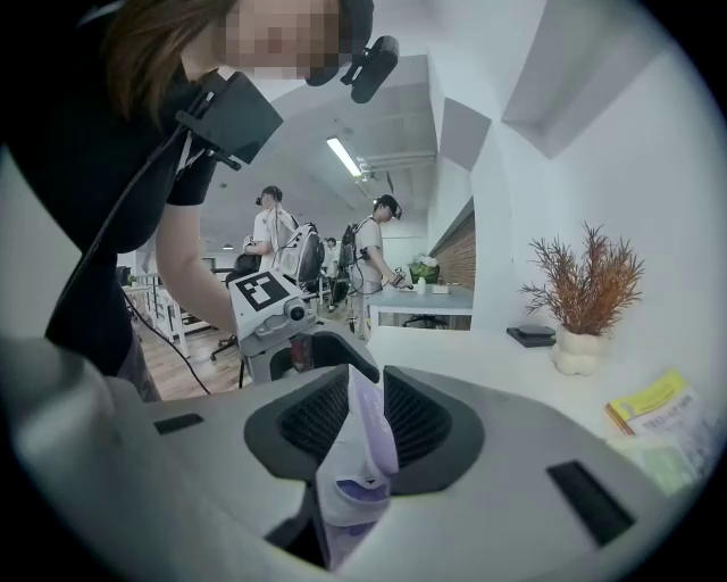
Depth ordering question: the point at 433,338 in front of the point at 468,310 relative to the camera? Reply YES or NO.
YES.
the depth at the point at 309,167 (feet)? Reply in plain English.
Its depth is about 10.5 feet.
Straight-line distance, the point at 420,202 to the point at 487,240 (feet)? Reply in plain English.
Close to 14.7 feet.
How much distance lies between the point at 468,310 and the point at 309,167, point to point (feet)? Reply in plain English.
Straight line: 13.1 feet.
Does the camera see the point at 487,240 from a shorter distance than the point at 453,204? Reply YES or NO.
YES.
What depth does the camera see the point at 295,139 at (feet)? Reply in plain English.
The camera is 7.6 feet from the point at 295,139.
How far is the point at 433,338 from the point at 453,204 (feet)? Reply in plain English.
approx 5.2 feet
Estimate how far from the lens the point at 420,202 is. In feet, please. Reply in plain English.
14.5 feet or so.
